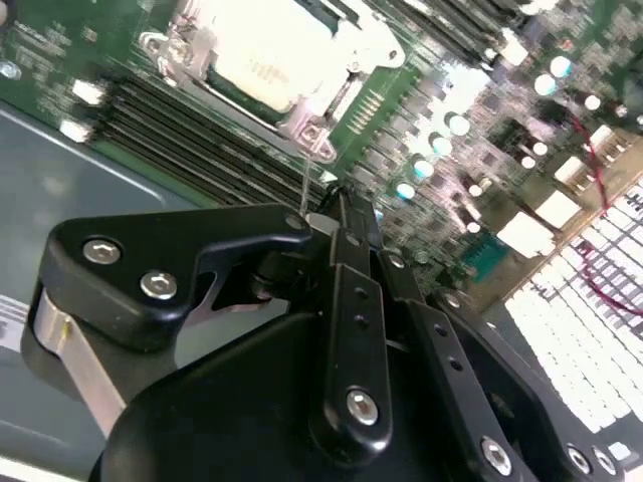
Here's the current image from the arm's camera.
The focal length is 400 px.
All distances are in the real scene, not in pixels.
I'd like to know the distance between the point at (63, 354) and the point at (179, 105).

Roughly 15 cm

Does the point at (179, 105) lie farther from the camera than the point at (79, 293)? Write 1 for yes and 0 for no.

1

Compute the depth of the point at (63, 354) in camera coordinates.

Roughly 8 cm

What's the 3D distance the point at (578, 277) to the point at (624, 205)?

Roughly 4 cm

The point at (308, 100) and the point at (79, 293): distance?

Roughly 14 cm

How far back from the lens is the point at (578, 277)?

Roughly 18 cm

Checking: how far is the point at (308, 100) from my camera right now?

Roughly 19 cm

